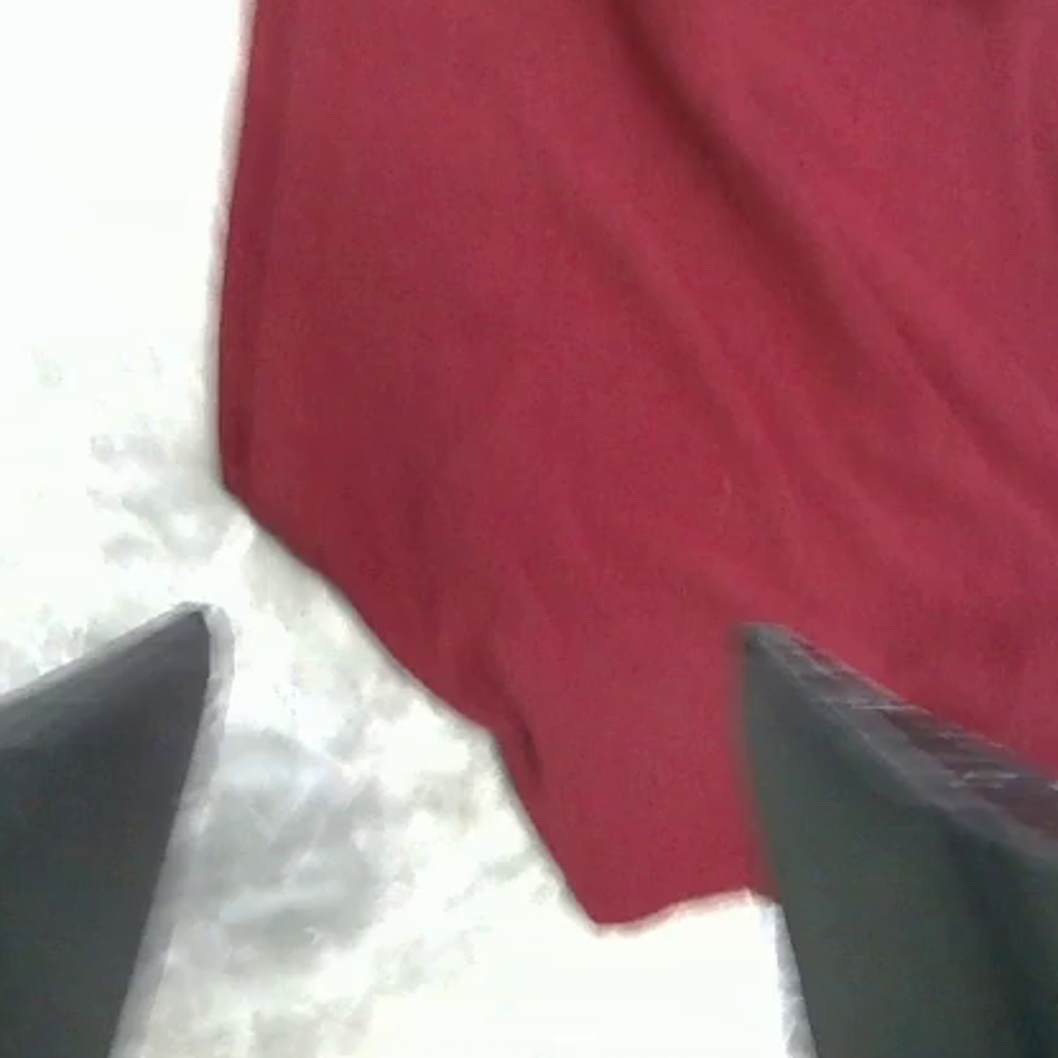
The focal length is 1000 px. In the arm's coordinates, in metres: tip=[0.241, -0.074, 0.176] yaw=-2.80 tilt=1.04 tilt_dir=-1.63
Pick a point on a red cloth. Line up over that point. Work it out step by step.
Red cloth: pixel (710, 271)
Spot straight below the gripper: (179, 598)
Offset right in the image ≈ 0.195 m
Offset up in the image ≈ 0.125 m
Image right, in the arm's axes = (cos(yaw), sin(yaw)) = (cos(-2.80), sin(-2.80)) = (-0.942, -0.335)
Image up, in the arm's axes = (-sin(yaw), cos(yaw)) = (0.335, -0.942)
Move = offset right × image right + offset up × image up = 0.195 × (-0.942, -0.335) + 0.125 × (0.335, -0.942) = (-0.142, -0.183) m
New position = tip + move = (0.241, -0.074) + (-0.142, -0.183) = (0.099, -0.257) m
Length of the move = √((-0.142)² + (-0.183)²) = 0.232 m
Lined up already (within 0.02 m)? 0.232 ≥ 0.02, so no
